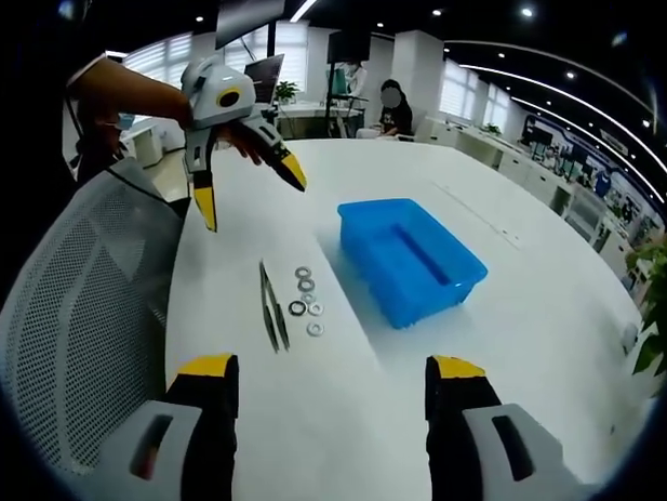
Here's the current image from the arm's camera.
Q1. What depth does the camera see the spot at pixel 444,130 at?
A1. around 2784 mm

Q2. Would you say the spot at pixel 270,426 or the spot at pixel 172,322 is farther from the camera?
A2. the spot at pixel 172,322

Q3. Tell me how far it is between the spot at pixel 444,130 and the spot at pixel 331,212.
A3. around 3402 mm

Q4. Depth estimate for the spot at pixel 188,117, please.
A4. around 206 mm

Q5. What is the Euclidean distance between the spot at pixel 172,322 and the spot at pixel 270,426?
A5. around 149 mm

Q6. What's nearer the camera in this picture, the spot at pixel 314,80 or the spot at pixel 358,111?
A6. the spot at pixel 358,111

